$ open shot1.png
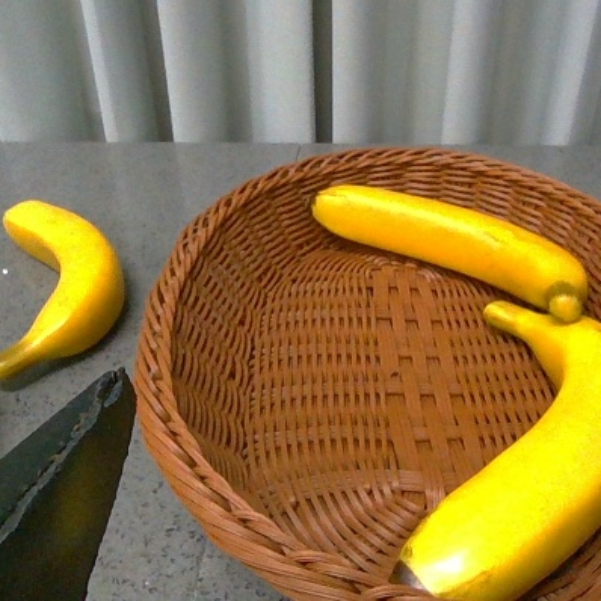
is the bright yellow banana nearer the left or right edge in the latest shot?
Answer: left
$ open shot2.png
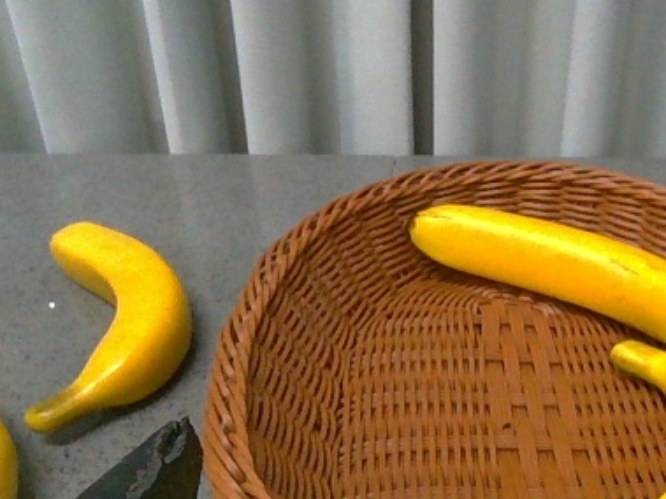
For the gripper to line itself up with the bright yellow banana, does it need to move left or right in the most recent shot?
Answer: right
